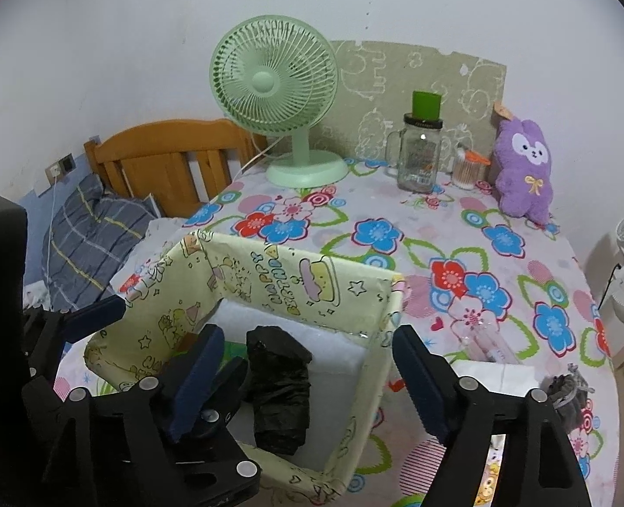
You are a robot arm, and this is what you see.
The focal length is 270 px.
(1) So how far is the cotton swab tub located at (470, 171) from the yellow cartoon-print box located at (265, 273)? Answer in centimeters. Reply in plain English.
Solution: The cotton swab tub located at (470, 171) and the yellow cartoon-print box located at (265, 273) sit about 46.6 centimeters from each other.
(2) What's the distance from my viewpoint to the purple plush rabbit located at (523, 164)? Answer in centimeters. Reply in plain English.
Solution: From the look of it, the purple plush rabbit located at (523, 164) is 37.1 centimeters from the camera.
(3) The black crumpled bag located at (281, 391) is it farther from camera than the green desk fan located at (280, 103)? (yes/no)
Solution: No.
(4) What is the distance between the camera and the spot at (296, 210)? Answer in centimeters. Reply in plain English.
Solution: The spot at (296, 210) appears at a camera distance of 44.6 centimeters.
(5) Please estimate how far the black crumpled bag located at (281, 391) lies from the purple plush rabbit located at (523, 164). Answer in centimeters. Reply in plain English.
Solution: The distance of the black crumpled bag located at (281, 391) from the purple plush rabbit located at (523, 164) is about 53.6 centimeters.
(6) Compared with the yellow cartoon-print box located at (265, 273), is the cotton swab tub located at (470, 171) closer to the camera? (yes/no)
Solution: No.
